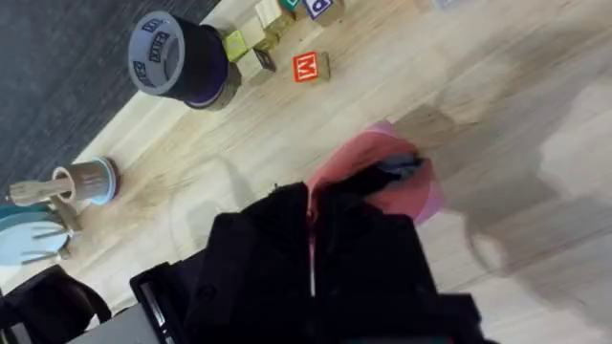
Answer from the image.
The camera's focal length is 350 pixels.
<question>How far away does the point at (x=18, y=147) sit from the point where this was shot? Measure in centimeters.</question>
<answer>It's roughly 255.3 cm from the lens.</answer>
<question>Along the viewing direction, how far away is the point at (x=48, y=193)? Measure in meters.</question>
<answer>I'd estimate 0.547 m.</answer>
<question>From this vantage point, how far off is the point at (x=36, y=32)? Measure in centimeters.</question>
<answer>Approximately 232.5 cm.</answer>
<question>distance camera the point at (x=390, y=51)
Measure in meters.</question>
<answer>0.373 m from the camera.</answer>
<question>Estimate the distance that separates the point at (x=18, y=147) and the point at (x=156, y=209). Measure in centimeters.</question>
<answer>Just about 275.6 cm.</answer>
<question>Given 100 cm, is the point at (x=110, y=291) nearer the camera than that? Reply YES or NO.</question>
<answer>YES.</answer>
